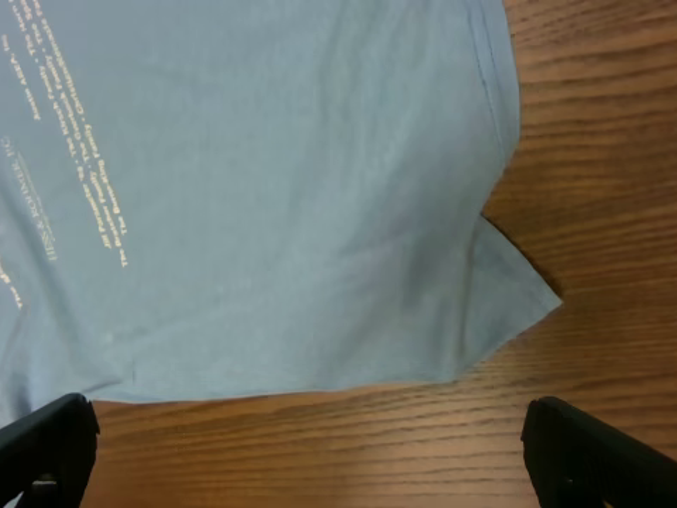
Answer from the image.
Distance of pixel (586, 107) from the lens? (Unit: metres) 0.211 m
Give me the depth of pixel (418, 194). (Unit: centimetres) 24.0 cm
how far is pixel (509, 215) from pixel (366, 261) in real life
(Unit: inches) 3.0 in
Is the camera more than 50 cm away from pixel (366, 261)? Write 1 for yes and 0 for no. 0
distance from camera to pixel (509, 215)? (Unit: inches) 9.1 in
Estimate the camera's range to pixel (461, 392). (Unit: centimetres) 26.2 cm
